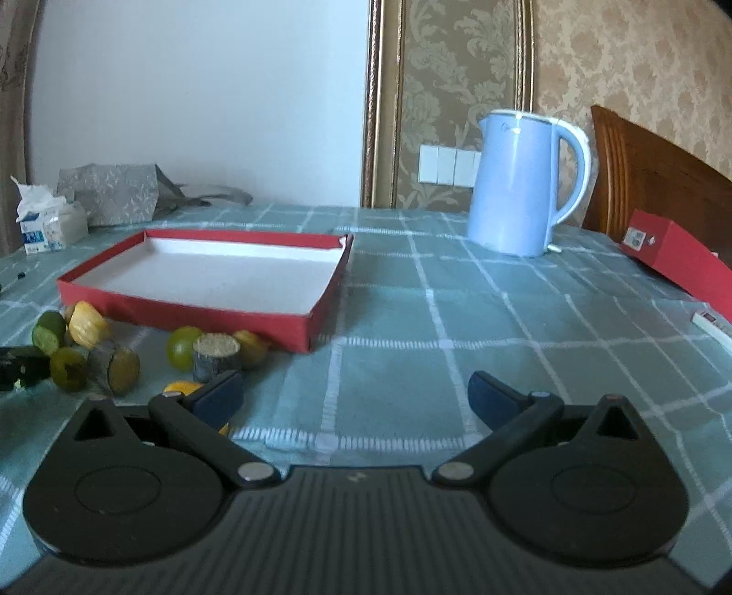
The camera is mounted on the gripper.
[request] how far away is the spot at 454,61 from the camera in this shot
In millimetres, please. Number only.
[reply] 642
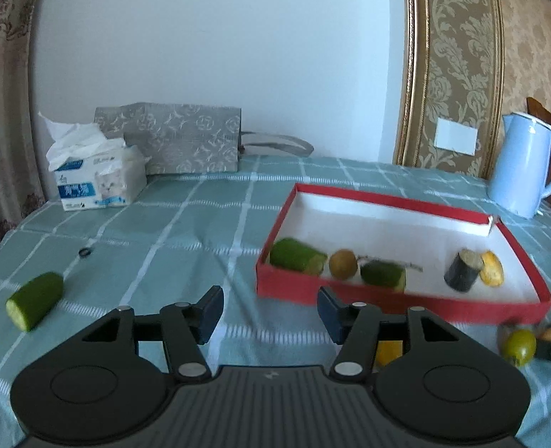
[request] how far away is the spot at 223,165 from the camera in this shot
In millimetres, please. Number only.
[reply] 455
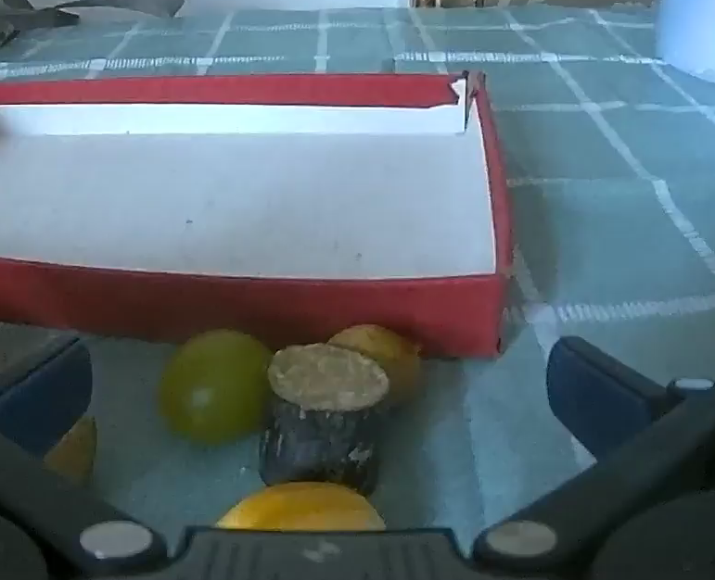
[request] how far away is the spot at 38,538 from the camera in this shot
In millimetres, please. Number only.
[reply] 61
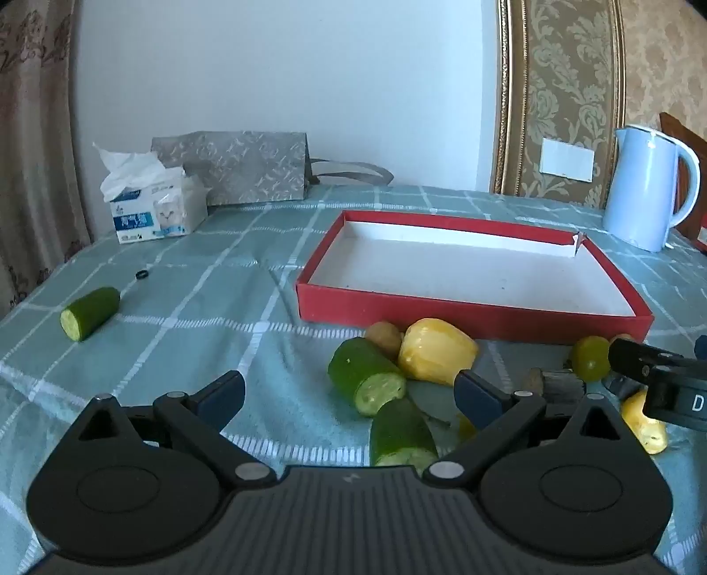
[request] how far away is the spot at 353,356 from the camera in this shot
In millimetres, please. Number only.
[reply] 187
